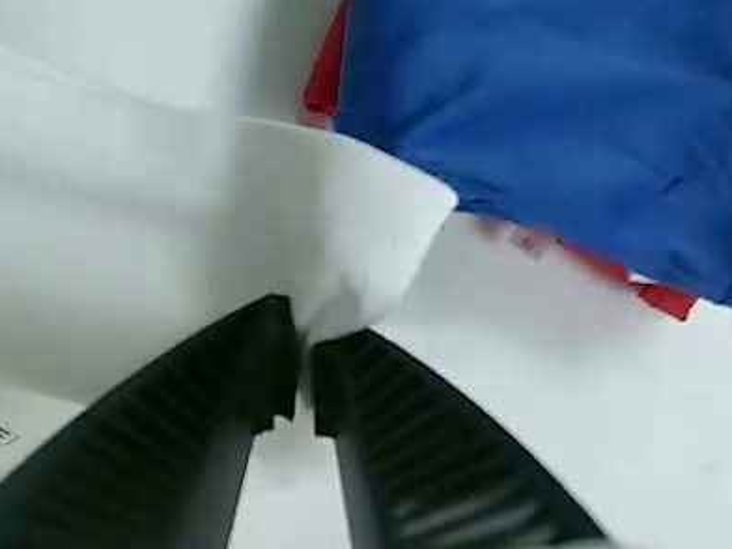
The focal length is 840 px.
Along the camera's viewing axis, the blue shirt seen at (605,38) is 26 centimetres out.
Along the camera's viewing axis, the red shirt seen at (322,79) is 28 centimetres out.
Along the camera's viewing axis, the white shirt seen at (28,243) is 17 centimetres out.
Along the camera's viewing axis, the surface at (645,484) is 32 centimetres out.
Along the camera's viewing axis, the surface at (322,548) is 29 centimetres out.
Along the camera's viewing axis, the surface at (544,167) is 25 centimetres out.
